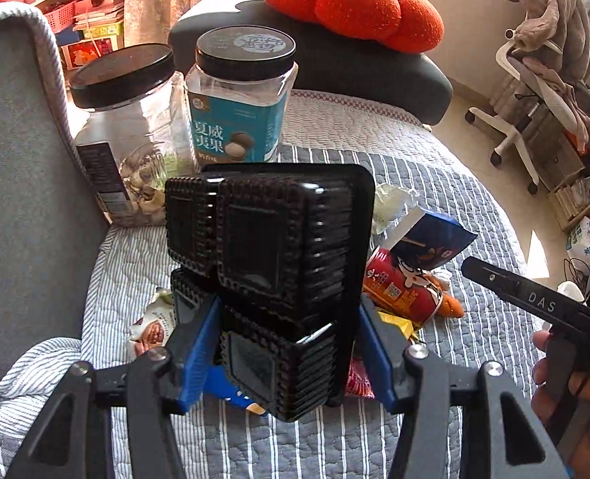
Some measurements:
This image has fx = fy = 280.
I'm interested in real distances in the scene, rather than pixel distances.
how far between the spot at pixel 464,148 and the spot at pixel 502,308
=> 0.976 m.
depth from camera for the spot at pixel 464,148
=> 1.018 m.
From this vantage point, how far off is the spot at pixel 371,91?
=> 0.442 m.
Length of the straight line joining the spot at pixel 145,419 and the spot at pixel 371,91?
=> 0.534 m.
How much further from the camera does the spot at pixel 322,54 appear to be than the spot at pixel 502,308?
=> 0.070 m.
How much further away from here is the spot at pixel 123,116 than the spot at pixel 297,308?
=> 0.075 m.
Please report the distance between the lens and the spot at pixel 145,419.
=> 0.049 m.
